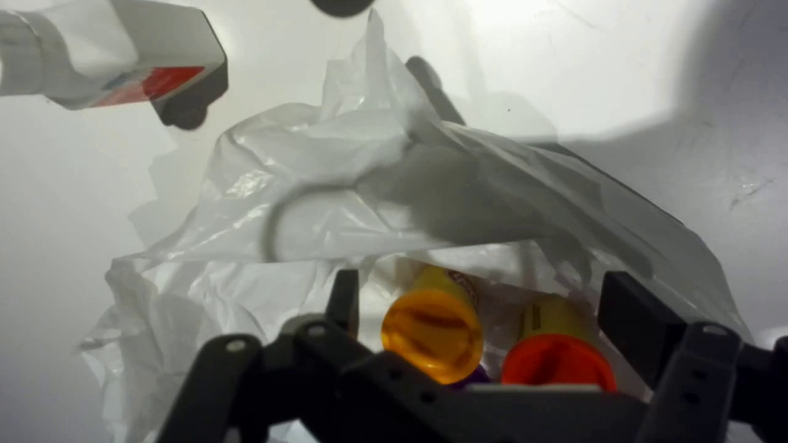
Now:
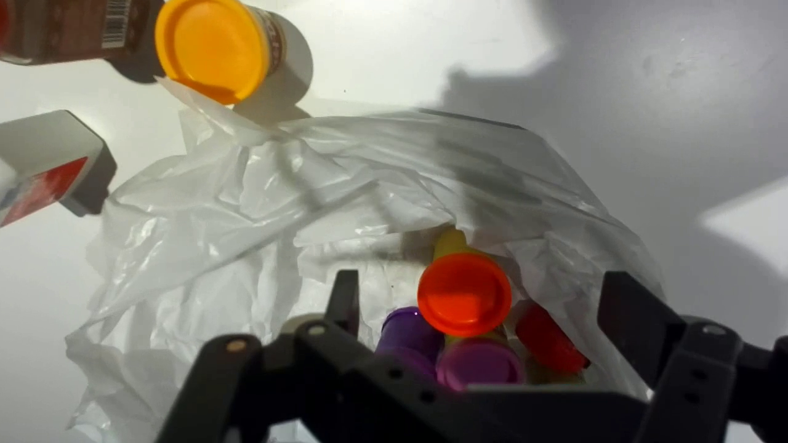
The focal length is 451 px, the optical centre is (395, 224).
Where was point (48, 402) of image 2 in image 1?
[44, 289]
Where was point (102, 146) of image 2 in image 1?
[222, 62]
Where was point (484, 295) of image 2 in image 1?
hidden
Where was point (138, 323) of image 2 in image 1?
[187, 268]
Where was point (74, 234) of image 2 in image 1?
[150, 141]
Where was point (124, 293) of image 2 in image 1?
[202, 243]
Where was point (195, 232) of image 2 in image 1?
[313, 211]
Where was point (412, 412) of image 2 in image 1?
on the gripper
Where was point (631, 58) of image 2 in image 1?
out of view
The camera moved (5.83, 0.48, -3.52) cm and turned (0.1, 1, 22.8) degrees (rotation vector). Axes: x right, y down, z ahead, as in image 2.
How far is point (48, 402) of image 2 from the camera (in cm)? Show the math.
In image 1: (44, 289)
Lens distortion: small
With the camera's turn undone = (44, 289) rotated by (-0.1, -1, -22.8) degrees = (85, 425)
Disparity in x = 85 - 48 = 37 px
Pixels from centre = 85 - 395 = -310 px
Depth = (focal length * move right - pixels from centre * move ahead) / disparity = (451 * 5.83 - (-310) * (-3.52)) / 37 = (2629.33 - 1091.2) / 37 = 1538.13 / 37 = 41.6 cm
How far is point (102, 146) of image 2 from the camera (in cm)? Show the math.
In image 1: (222, 62)
Lens distortion: small
With the camera's turn undone = (222, 62) rotated by (-0.1, -1, -22.8) degrees = (164, 143)
Disparity in x = 164 - 102 = 62 px
Pixels from centre = 164 - 395 = -231 px
Depth = (focal length * move right - pixels from centre * move ahead) / disparity = (451 * 5.83 - (-231) * (-3.52)) / 62 = (2629.33 - 813.12) / 62 = 1816.21 / 62 = 29.3 cm
